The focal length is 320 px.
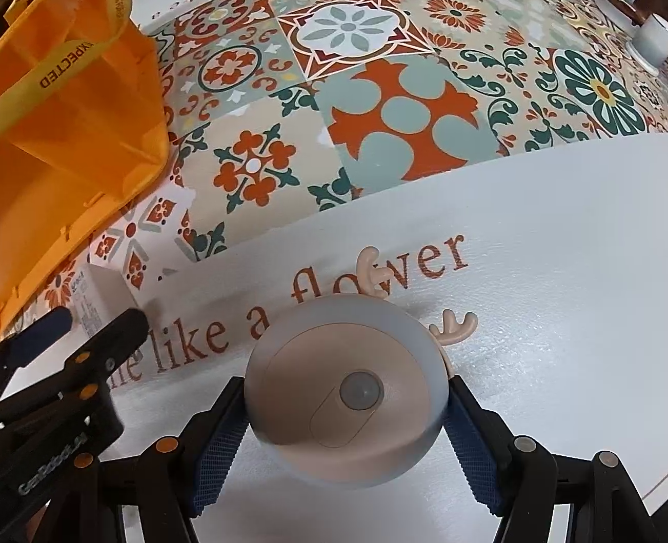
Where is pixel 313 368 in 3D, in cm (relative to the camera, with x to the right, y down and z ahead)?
(-0.6, 2.9, 9.2)

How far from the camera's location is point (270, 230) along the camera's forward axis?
6.39 inches

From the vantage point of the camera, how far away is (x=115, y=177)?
0.511ft

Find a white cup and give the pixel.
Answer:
(653, 38)

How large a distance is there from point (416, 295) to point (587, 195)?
131 millimetres

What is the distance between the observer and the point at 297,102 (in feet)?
0.577

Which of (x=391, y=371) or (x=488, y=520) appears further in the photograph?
(x=488, y=520)

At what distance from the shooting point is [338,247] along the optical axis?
0.513ft

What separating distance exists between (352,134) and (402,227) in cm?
6.2

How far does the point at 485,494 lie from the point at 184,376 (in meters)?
0.155

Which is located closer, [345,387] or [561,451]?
[345,387]

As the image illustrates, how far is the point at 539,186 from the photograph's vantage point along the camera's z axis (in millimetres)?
149

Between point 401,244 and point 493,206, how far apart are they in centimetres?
5.6

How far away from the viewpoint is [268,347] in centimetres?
9.7

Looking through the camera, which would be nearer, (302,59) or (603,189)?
(603,189)

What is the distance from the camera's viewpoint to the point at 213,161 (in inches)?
6.90

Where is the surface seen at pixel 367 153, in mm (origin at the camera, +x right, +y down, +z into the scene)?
(18, -65, 164)

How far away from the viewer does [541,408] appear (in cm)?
12.9
